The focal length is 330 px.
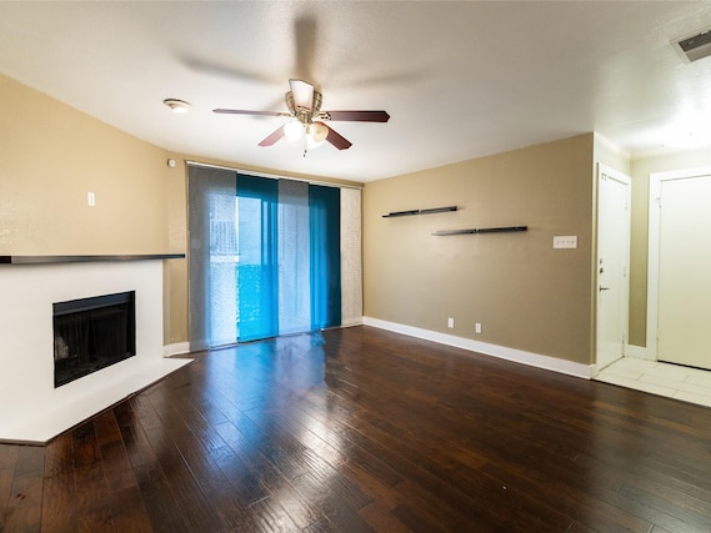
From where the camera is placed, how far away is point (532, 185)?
3783 mm

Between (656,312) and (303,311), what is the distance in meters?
4.56

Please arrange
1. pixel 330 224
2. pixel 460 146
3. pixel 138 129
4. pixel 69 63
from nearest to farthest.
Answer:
pixel 69 63
pixel 138 129
pixel 460 146
pixel 330 224

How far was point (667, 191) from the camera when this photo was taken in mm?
3942

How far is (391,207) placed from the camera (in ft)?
17.8

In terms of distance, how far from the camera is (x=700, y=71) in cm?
224

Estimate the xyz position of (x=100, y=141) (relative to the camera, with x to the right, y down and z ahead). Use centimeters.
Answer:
(-239, -117, 303)

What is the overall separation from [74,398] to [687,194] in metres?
6.49

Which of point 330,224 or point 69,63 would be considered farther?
point 330,224

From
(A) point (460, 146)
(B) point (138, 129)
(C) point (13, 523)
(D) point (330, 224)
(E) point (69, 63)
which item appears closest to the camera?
(C) point (13, 523)

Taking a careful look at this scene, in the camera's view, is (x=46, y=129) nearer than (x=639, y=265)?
Yes

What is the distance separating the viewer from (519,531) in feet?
5.02

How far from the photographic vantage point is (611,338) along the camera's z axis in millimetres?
3848

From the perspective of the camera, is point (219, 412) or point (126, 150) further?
point (126, 150)

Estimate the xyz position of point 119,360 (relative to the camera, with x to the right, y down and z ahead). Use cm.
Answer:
(-236, 94, 323)

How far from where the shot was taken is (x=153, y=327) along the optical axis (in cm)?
364

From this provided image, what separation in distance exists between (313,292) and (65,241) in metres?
3.17

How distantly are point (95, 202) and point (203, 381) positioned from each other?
1965 mm

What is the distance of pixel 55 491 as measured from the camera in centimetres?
172

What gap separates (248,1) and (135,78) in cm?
121

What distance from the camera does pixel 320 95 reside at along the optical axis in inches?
94.0

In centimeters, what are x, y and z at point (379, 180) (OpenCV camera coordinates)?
(39, -147, 564)

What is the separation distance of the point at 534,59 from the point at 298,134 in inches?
62.4
